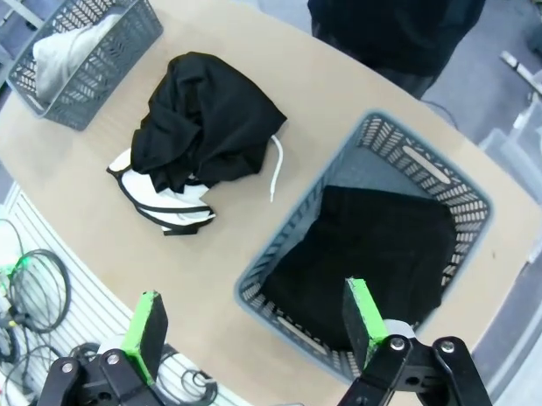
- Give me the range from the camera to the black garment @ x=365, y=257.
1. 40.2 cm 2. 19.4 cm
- 1.
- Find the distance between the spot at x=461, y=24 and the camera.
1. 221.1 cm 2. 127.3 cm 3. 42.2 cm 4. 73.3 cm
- 3.
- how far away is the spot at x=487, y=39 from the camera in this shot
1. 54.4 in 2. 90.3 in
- 1.
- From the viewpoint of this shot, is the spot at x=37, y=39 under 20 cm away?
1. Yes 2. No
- 2.
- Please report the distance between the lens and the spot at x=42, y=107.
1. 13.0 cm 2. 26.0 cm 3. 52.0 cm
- 3.
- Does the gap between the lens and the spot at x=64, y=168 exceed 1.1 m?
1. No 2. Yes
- 1.
